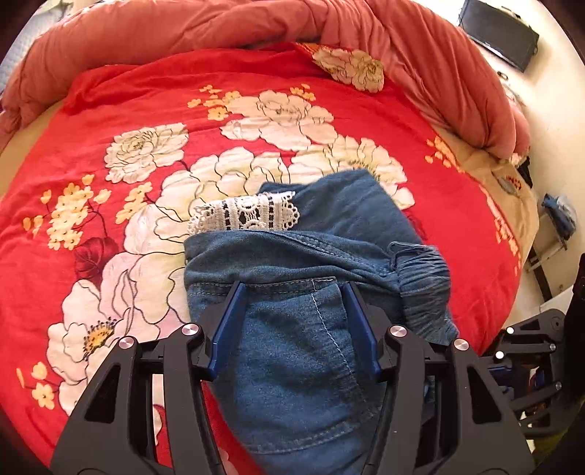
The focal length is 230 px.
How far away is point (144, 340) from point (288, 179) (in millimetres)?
185

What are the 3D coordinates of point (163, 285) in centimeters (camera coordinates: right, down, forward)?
(-9.0, 3.6, 13.6)

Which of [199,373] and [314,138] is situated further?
[314,138]

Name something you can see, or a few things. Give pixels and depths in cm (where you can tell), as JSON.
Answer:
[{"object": "red flowered bedspread", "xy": [128, 121], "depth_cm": 23.5}, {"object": "blue denim pants", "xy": [303, 314], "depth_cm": 10.8}, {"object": "rumpled pink quilt", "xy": [255, 22]}]

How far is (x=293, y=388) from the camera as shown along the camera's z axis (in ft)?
0.290

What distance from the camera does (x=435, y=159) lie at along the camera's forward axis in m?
0.312

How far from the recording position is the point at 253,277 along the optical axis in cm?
11.7

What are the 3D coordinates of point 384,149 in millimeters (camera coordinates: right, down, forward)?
(135, -122, 293)

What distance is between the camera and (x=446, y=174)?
29.7 centimetres

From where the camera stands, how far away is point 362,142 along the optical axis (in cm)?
29.1

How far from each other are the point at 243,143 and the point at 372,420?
26.8 cm

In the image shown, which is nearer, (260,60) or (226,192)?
(226,192)

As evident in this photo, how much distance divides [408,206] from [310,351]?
0.200 m

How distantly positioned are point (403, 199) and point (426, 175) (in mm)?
96

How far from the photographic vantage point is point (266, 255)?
0.125m

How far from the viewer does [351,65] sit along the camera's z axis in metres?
0.359

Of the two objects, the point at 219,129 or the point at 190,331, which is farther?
the point at 219,129

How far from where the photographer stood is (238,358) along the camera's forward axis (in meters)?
0.097
